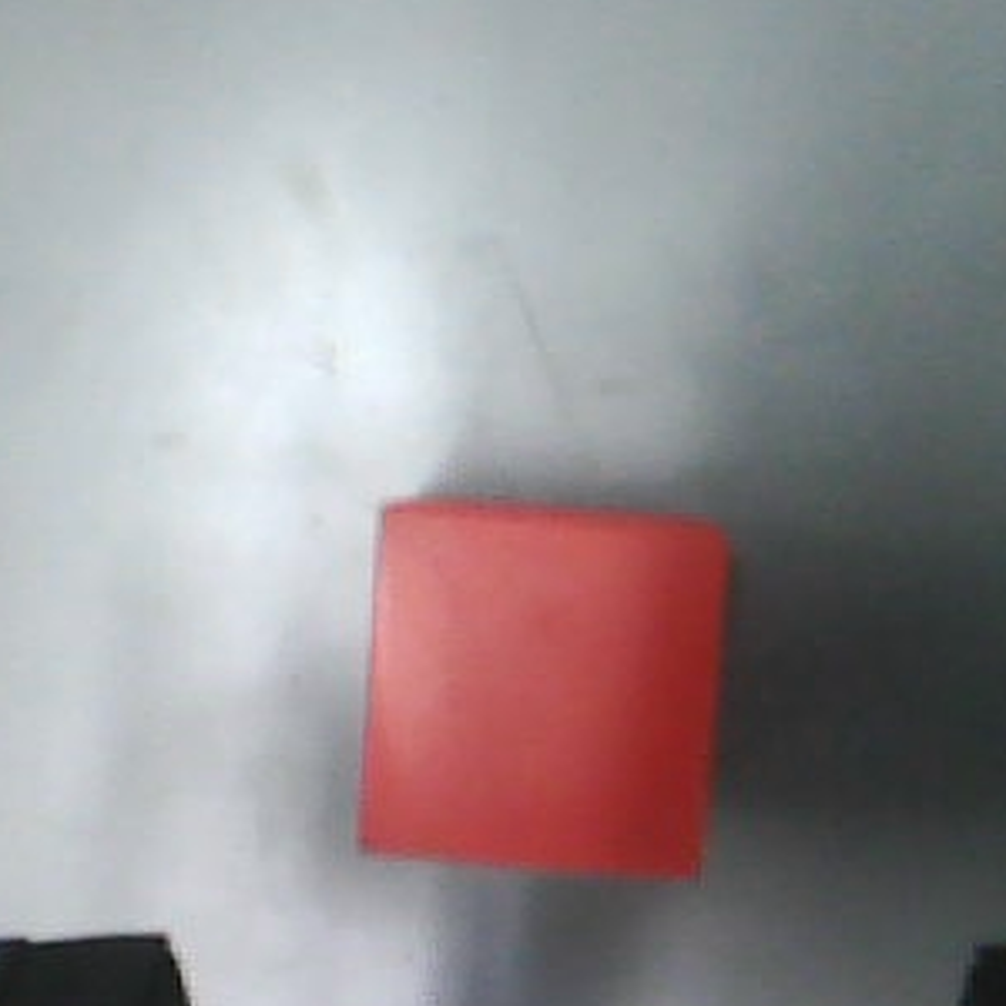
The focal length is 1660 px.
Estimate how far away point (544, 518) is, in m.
0.170
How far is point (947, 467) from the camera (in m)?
0.204
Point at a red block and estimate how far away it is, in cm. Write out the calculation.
Pixel: (551, 638)
Edge pixels: (530, 865), (557, 511)
Apparent span = √((557 - 530)² + (865 - 511)²) = 355 px
True span ≈ 3.6 cm
Distance = focal length × true span / apparent span = 1660 × 3.6 / 355 = 16.8 cm
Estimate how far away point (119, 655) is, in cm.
21.2
